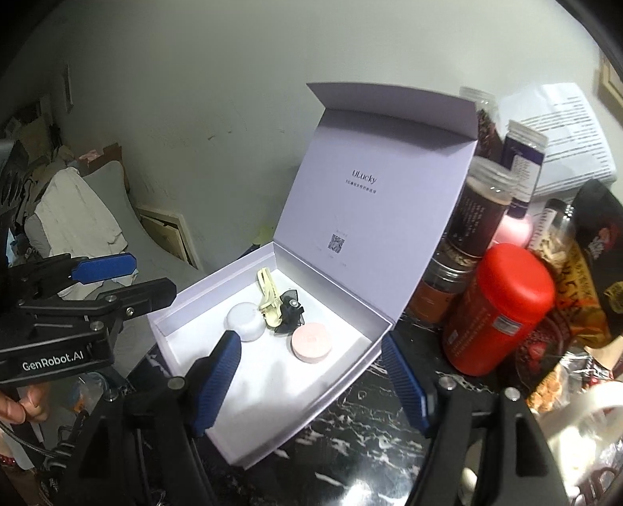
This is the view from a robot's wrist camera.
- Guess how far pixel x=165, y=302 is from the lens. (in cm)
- 13.4 centimeters
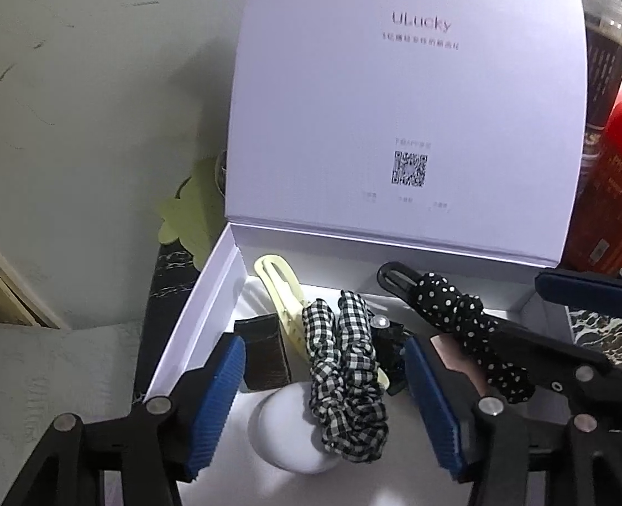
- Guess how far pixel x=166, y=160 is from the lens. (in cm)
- 42.2 centimeters
